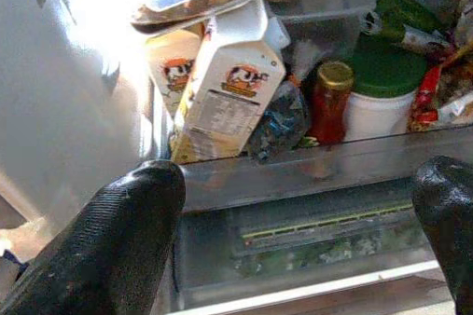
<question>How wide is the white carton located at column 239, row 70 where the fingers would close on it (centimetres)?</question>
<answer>7.9</answer>
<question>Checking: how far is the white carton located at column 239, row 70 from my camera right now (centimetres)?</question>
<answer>33.0</answer>
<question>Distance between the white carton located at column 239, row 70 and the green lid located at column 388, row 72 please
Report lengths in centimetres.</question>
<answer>17.1</answer>
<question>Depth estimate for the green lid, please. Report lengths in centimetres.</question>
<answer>40.7</answer>
